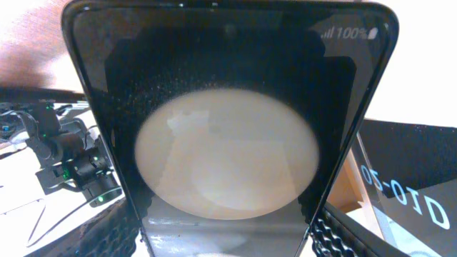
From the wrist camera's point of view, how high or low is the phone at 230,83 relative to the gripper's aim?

You need 2 inches up.

